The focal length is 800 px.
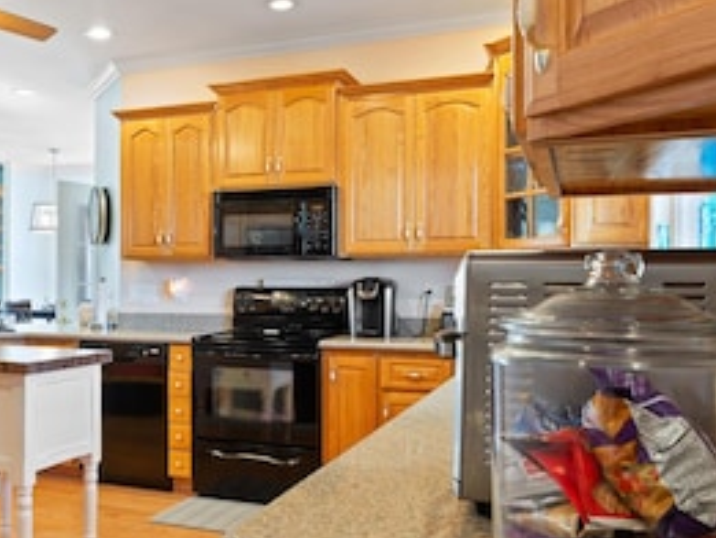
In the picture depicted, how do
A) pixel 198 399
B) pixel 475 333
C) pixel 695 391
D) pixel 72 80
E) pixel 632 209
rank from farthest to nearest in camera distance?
pixel 72 80
pixel 198 399
pixel 632 209
pixel 475 333
pixel 695 391

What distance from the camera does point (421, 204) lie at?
4.43m

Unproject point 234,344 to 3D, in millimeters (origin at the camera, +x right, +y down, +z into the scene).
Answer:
(-690, 414, 4298)

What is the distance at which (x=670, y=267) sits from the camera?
1.16 m

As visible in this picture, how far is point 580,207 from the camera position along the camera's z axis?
3732 millimetres

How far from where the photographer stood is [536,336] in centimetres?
91

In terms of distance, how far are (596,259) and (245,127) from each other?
3.77 meters

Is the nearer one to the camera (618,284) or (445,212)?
(618,284)

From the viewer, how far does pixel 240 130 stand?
4636 millimetres

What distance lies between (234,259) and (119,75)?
1.63 meters

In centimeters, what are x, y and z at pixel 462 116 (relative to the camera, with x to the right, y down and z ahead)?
(52, -80, 440)

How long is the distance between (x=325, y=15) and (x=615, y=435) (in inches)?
158

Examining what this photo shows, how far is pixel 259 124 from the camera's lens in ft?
15.1

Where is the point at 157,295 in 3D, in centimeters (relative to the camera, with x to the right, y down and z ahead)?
(-135, 18, 517)

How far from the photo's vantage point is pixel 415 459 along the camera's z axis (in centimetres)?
145

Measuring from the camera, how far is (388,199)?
448 centimetres

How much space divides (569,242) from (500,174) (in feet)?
2.20

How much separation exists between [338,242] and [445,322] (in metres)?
0.75

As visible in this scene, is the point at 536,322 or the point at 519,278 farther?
the point at 519,278

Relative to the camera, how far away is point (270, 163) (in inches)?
181

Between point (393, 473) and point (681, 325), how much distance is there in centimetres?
59

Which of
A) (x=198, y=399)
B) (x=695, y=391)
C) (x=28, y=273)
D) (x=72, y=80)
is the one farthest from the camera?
(x=28, y=273)

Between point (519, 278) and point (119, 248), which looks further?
point (119, 248)
